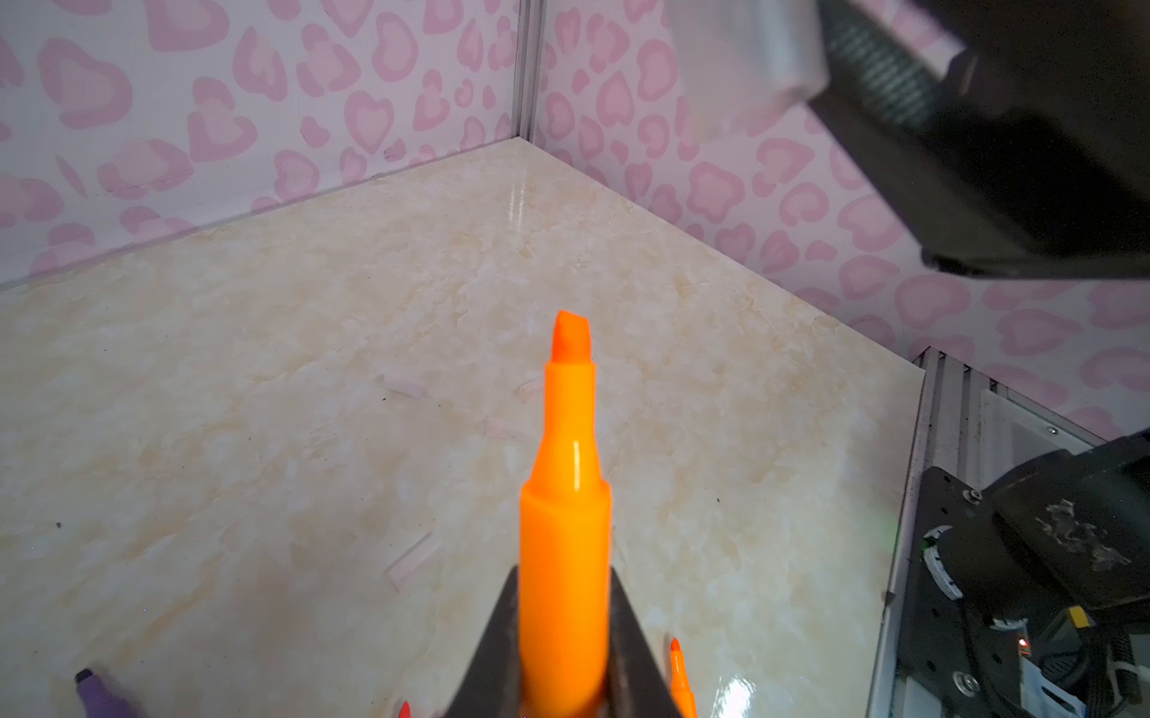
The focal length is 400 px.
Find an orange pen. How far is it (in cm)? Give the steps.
Position in the image: (560, 669)
Opposite edges: (520, 514), (610, 515)
Size in pixels = √((610 - 520)² + (515 - 514)²) = 90 px
Real size ≈ 1.4 cm
Distance = focal length × real size / size in pixels = 400 × 1.4 / 90 = 6.2 cm
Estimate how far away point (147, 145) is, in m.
0.405
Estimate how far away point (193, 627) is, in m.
0.232
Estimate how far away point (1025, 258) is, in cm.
6.3
